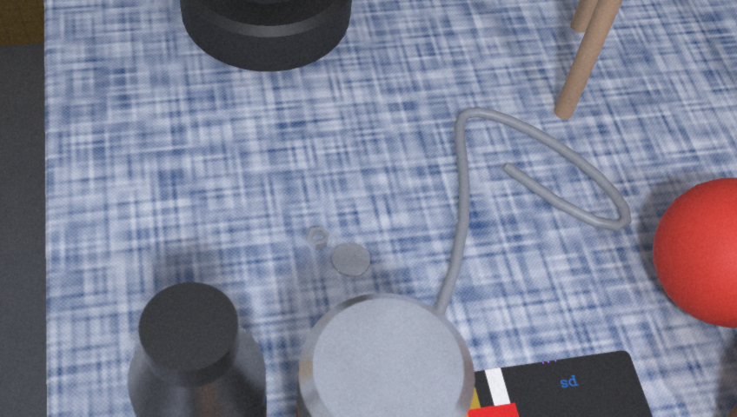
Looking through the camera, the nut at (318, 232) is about forty-five centimetres away.
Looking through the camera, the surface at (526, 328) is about forty-three centimetres away.
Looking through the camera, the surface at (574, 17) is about fifty-four centimetres away.
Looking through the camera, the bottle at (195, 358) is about twenty-seven centimetres away.
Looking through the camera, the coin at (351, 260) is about forty-four centimetres away.
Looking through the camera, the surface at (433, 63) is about fifty-two centimetres away.
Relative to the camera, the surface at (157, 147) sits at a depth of forty-seven centimetres.
